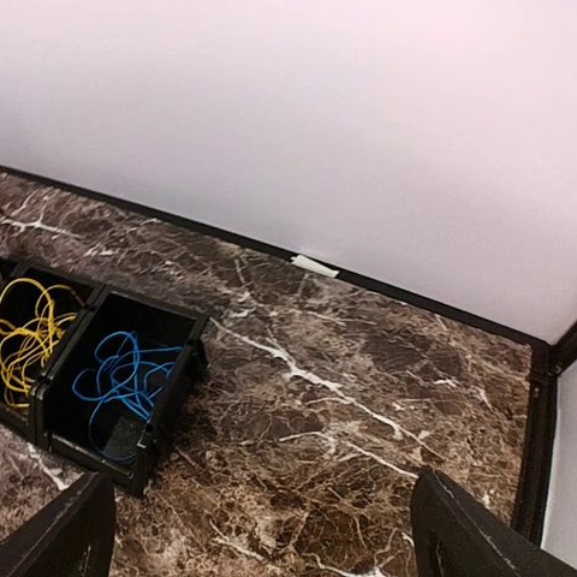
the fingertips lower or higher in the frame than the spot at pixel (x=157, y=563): higher
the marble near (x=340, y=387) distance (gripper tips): 0.350 meters
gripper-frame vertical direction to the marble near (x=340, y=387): down
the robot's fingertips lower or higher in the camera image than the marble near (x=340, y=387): lower
